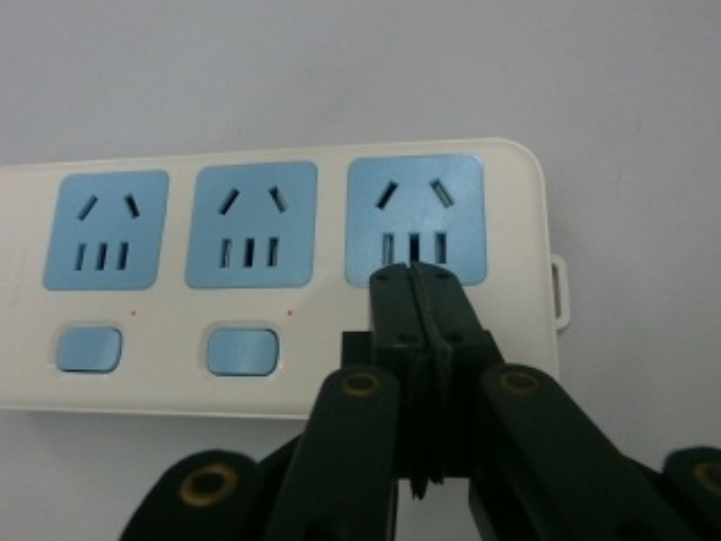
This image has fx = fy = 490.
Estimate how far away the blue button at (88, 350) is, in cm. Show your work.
Physical size ≈ 1.1 cm
Endpoints: (88, 327), (88, 370)
Apparent size = 370 − 327 = 43 px
Distance = focal length × physical size / apparent size = 490 × 1.1 / 43 = 12.5 cm
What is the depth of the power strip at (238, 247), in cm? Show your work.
Physical size ≈ 7.0 cm
Endpoints: (233, 153), (249, 416)
Apparent size = √((249 − 233)² + (416 − 153)²) = 263 px
Distance = focal length × physical size / apparent size = 490 × 7.0 / 263 = 13.0 cm
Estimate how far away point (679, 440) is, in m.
0.129
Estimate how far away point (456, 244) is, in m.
0.118
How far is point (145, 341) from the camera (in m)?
0.124
